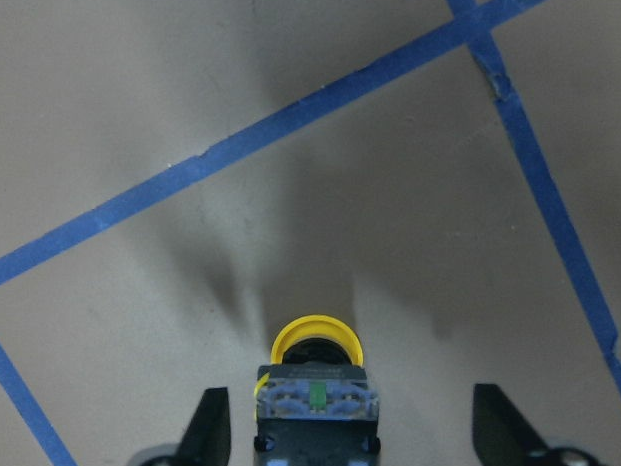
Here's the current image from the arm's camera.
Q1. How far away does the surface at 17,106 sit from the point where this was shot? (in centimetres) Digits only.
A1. 19.0

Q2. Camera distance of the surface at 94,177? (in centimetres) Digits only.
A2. 19.4

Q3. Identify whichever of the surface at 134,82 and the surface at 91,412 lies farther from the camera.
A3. surface at 91,412

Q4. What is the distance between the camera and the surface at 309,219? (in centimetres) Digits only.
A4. 19.5

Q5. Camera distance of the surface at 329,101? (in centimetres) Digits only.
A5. 18.5

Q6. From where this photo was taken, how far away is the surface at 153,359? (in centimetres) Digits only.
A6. 20.9

